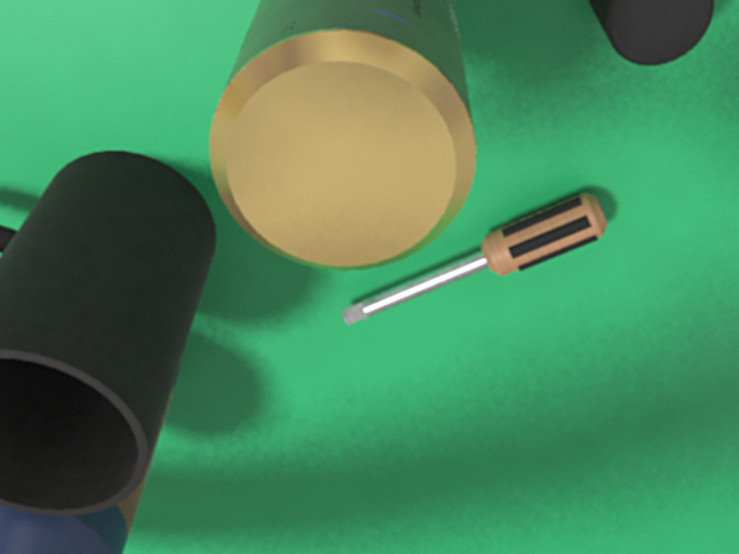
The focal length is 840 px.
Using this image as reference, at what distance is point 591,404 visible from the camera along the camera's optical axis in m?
0.383

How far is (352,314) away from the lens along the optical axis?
13.42 inches

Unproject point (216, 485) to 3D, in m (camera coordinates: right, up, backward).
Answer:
(-0.078, -0.106, -0.424)

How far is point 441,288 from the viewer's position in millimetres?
347

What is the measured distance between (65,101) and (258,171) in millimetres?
169

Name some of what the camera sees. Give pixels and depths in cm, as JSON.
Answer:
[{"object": "mug", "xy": [68, 310], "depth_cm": 23.9}, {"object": "cylinder", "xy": [650, 0], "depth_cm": 24.3}, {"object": "screwdriver", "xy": [503, 251], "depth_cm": 31.6}, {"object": "can", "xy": [348, 105], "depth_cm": 15.7}]

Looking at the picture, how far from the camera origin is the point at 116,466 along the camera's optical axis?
0.881 feet

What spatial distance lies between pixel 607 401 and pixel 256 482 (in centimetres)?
17.5

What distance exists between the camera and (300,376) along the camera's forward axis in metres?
0.378

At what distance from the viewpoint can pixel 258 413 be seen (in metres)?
0.393

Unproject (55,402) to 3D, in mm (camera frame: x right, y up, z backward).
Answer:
(-111, -45, -295)

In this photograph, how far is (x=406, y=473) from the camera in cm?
41.4

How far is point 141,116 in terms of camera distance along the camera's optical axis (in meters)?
0.306
